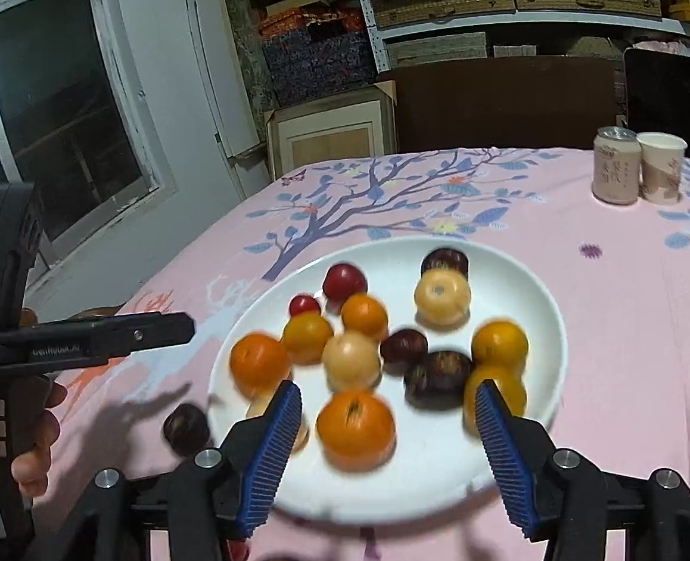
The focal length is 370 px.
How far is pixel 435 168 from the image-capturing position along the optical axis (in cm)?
57.7

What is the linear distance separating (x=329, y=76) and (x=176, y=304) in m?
1.413

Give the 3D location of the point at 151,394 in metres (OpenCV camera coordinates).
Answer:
(-0.192, 0.107, 0.310)

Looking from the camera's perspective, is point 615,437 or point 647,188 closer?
point 615,437

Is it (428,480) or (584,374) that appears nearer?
(428,480)

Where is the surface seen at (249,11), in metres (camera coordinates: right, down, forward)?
(-0.511, -1.306, 1.400)

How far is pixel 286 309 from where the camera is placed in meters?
0.334

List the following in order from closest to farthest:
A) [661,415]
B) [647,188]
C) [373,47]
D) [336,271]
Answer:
[661,415] < [336,271] < [647,188] < [373,47]

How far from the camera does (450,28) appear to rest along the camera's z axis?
1.078 m

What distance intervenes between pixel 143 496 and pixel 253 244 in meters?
0.466

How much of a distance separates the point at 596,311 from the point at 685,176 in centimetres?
38.5

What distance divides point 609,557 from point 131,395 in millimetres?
406

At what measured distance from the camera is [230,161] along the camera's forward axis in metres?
1.562

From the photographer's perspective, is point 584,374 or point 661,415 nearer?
point 661,415

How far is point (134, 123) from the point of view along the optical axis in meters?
1.214

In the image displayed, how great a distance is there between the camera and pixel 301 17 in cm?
139.5

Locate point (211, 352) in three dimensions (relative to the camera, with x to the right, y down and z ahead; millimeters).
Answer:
(-131, 68, 336)

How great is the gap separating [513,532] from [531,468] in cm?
12.1

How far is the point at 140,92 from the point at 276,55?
0.694m

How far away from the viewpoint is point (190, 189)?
1427 mm

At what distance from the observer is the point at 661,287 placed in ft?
0.769

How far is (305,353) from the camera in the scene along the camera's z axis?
274mm

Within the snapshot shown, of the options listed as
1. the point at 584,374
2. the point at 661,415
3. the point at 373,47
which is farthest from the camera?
the point at 373,47
